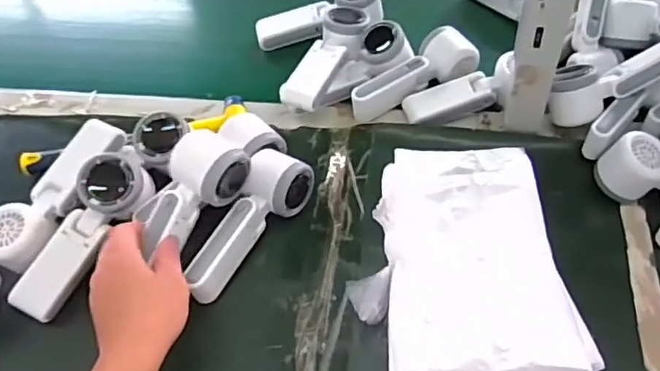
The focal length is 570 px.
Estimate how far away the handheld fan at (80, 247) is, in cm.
54.9
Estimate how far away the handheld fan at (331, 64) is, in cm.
68.6
